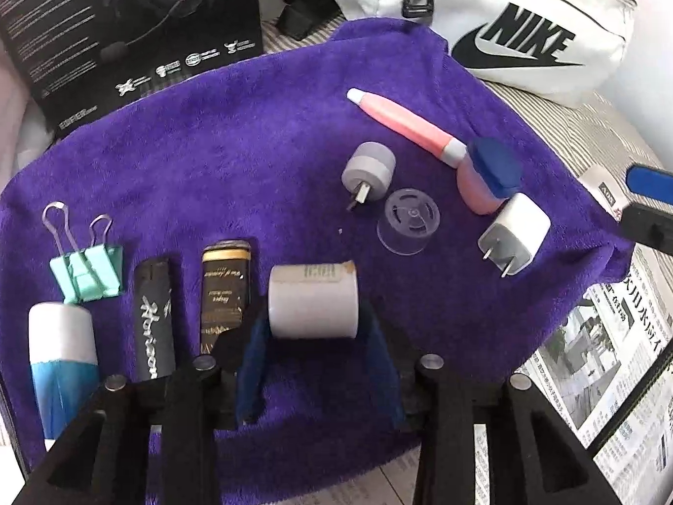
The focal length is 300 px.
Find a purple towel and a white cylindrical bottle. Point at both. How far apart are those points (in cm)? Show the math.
Purple towel: at (234, 142), depth ≈ 17.6 cm
White cylindrical bottle: at (314, 301), depth ≈ 10.2 cm
Difference across the image ≈ 9.2 cm
Depth difference = 17.6 - 10.2 = 7.4 cm
Straight-line distance = √(difference across the image² + depth difference²) = √(9.2² + 7.4²) = 11.8 cm
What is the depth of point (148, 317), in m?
0.11
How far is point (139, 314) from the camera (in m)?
0.11
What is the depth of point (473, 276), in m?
0.14
